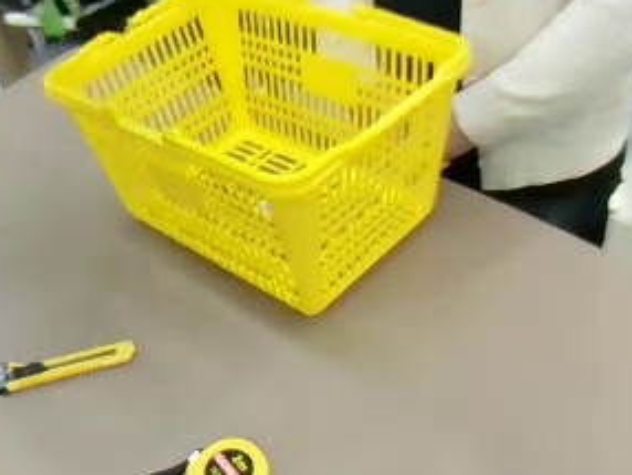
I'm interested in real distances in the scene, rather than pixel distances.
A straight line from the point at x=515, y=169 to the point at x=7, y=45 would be 233.5 centimetres long.
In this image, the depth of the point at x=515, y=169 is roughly 89.3 centimetres.
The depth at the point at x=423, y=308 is 72.5 centimetres.
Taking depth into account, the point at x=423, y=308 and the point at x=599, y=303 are 16.5 centimetres apart.
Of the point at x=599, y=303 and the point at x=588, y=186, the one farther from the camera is the point at x=588, y=186.
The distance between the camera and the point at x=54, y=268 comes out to 83.1 centimetres.
